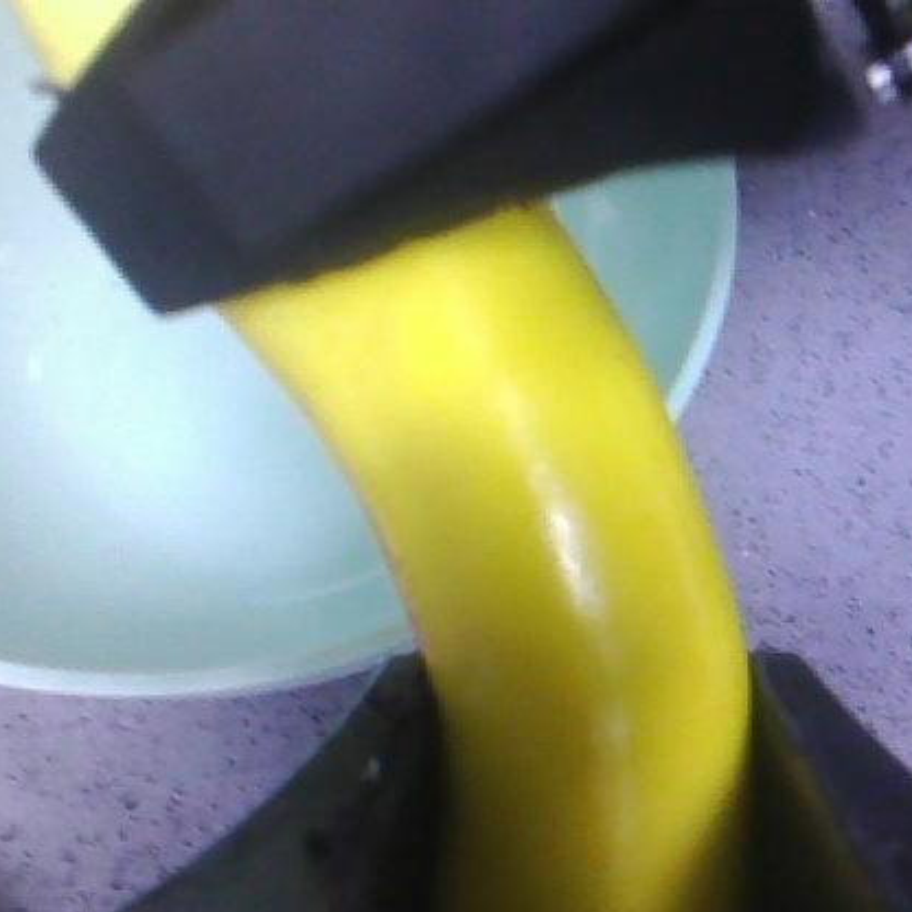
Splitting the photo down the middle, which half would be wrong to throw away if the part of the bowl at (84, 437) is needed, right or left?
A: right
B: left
B
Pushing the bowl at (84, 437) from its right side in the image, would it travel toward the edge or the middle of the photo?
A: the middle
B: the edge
B
